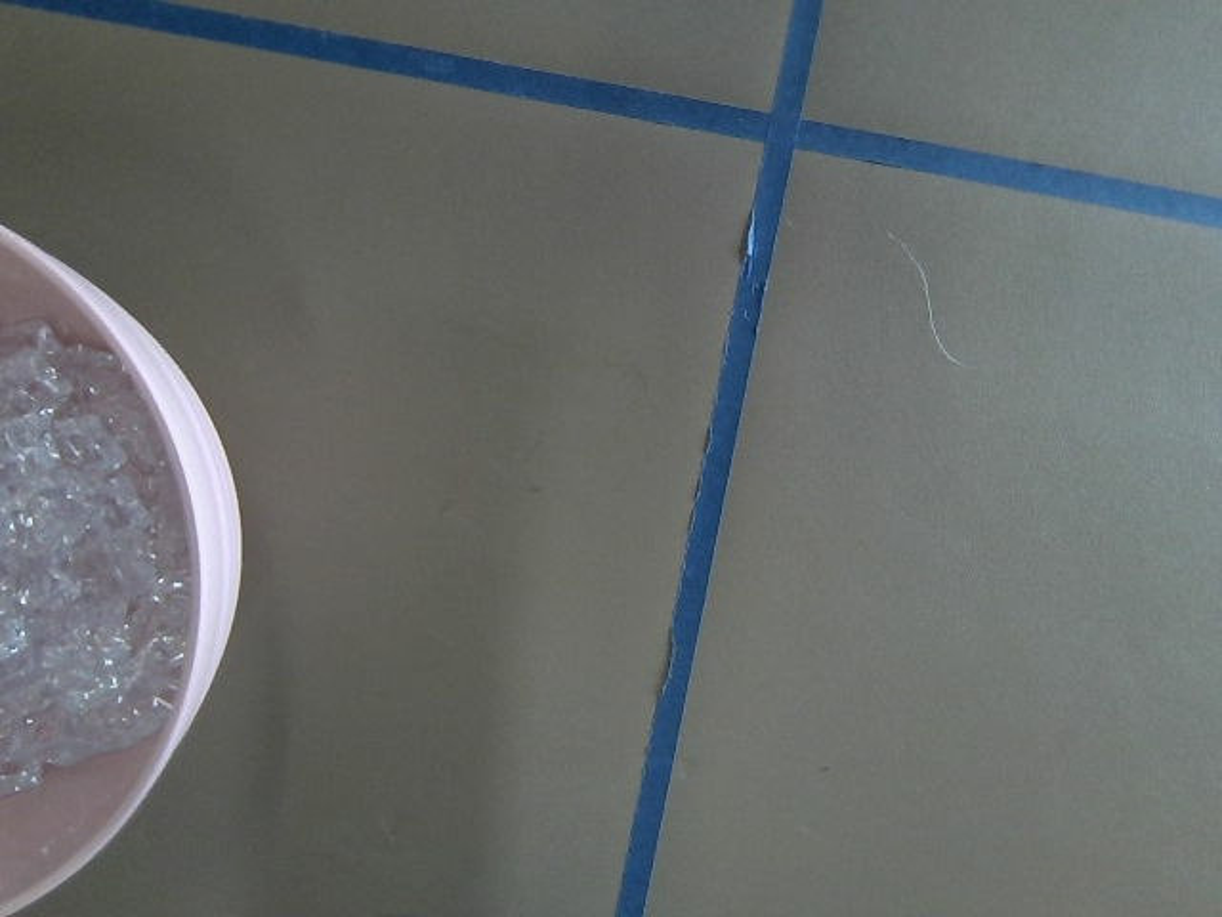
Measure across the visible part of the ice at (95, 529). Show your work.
Physical size ≈ 12.7 cm
Edge pixels: (95, 350), (95, 755)
Size in pixels = 755 - 350 = 405 px
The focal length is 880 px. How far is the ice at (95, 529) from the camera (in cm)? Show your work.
Distance from the camera = focal length × physical size / size in pixels = 880 × 12.7 / 405 = 27.6 cm
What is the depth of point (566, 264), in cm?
30.9
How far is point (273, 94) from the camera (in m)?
0.305
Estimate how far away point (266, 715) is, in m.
0.322
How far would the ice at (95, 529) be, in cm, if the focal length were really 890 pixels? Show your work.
Distance from the camera = focal length × physical size / size in pixels = 890 × 12.7 / 405 = 27.9 cm
